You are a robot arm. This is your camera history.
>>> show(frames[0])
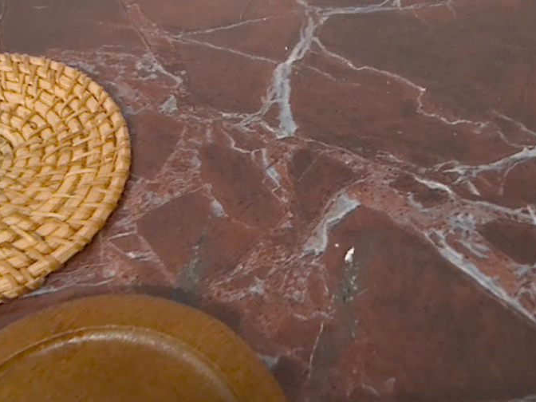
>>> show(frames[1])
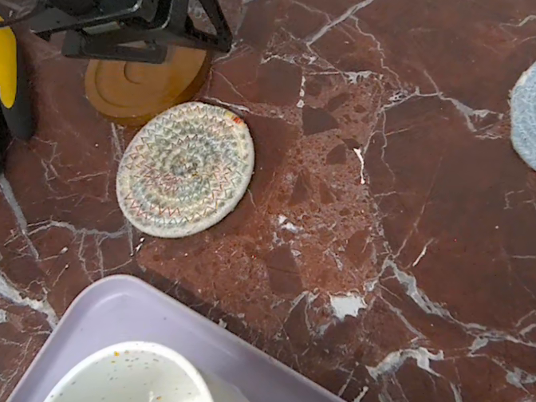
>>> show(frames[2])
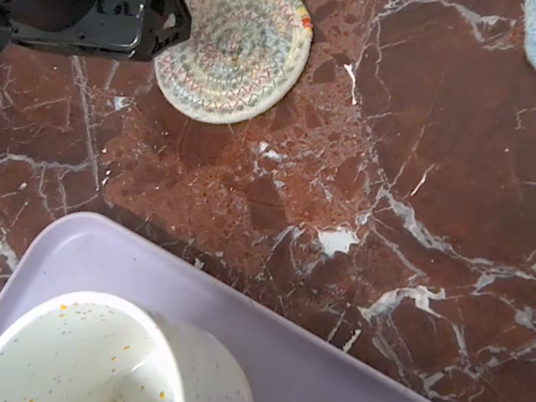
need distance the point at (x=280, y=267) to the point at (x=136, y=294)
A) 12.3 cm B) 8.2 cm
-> B
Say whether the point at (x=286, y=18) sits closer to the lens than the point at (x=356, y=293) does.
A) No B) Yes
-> A
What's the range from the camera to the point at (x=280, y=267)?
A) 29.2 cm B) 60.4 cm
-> A
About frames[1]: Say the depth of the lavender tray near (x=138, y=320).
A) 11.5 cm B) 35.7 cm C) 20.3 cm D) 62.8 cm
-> B
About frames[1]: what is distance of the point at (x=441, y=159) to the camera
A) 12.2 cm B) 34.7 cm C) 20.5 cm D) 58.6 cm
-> B
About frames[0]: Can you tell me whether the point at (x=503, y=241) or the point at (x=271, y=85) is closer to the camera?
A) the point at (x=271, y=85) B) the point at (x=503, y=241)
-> B
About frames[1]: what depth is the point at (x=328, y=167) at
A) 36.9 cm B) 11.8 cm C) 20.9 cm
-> A
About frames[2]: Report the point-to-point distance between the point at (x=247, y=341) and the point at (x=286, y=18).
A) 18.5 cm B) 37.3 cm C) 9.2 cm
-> A
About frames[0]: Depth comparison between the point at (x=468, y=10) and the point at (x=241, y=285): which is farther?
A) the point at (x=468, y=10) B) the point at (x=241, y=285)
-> A
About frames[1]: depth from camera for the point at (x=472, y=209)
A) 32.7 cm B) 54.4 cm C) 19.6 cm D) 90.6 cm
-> A
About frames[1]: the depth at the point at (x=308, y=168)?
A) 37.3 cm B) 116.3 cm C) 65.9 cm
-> A
